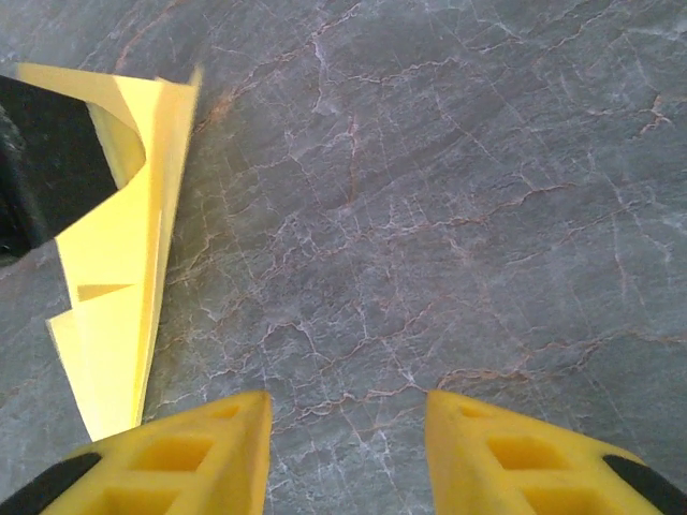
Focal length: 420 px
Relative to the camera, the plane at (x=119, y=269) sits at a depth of 18.5cm.
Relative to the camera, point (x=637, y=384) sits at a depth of 11.9cm.
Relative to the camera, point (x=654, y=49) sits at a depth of 13.7cm.
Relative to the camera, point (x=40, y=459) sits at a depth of 22.6cm.
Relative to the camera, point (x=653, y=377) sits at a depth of 11.8cm.
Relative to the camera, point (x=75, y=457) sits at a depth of 6.4cm.
